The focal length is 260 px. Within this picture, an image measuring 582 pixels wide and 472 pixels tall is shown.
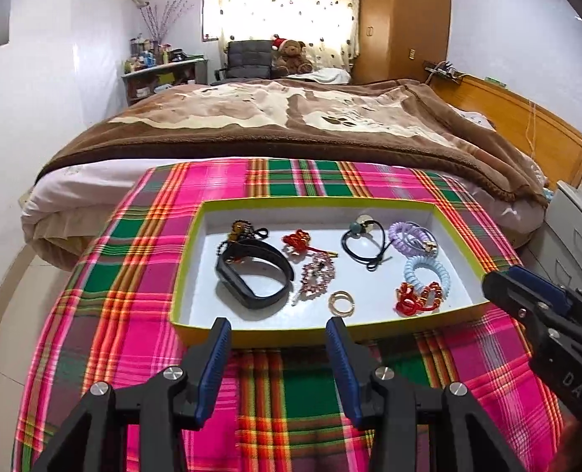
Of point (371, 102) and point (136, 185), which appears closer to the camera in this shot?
point (136, 185)

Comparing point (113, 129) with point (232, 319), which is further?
point (113, 129)

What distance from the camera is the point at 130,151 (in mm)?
497

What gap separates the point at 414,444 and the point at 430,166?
2.054ft

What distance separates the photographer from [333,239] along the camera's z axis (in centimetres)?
26.8

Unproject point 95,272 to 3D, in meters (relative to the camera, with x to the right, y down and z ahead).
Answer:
(-0.203, 0.034, 0.209)

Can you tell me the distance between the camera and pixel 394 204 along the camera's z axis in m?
0.285

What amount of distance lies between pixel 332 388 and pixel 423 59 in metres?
2.278

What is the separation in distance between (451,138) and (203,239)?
1.118m

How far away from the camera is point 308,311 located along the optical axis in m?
0.200

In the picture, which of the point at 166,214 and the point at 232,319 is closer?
the point at 232,319

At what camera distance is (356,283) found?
0.738 ft

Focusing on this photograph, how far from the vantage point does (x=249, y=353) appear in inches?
6.71

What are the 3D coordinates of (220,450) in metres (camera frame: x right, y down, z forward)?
(-0.042, 0.132, 0.113)

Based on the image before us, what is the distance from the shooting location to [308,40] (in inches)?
79.16

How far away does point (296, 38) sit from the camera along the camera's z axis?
198.8cm

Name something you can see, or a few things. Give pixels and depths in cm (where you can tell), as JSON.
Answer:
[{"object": "plaid cloth", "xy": [281, 408], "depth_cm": 14.1}, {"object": "blue coil tie", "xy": [426, 271]}, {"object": "red-gold bead bracelet", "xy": [417, 298]}, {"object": "red knot charm", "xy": [296, 239], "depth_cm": 24.1}, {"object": "brown blanket", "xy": [281, 111], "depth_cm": 91.6}, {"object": "shallow box", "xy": [202, 332]}]

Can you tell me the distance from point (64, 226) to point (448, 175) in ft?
3.200
